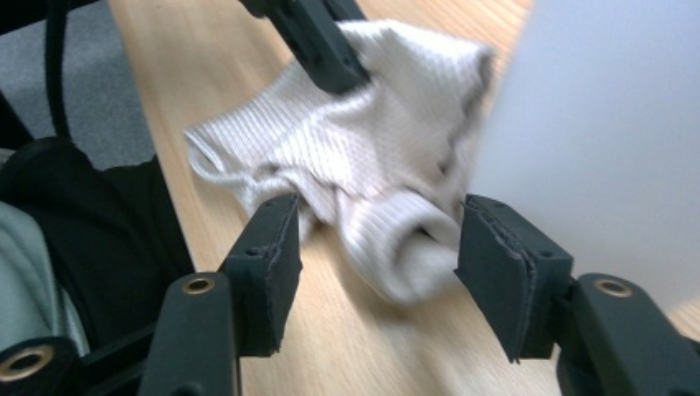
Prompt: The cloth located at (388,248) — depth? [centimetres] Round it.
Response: 13 centimetres.

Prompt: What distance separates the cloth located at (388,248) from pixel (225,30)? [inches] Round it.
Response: 8 inches.

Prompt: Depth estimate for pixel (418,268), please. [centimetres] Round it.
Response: 13 centimetres.

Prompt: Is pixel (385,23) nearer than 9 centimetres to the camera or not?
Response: No.

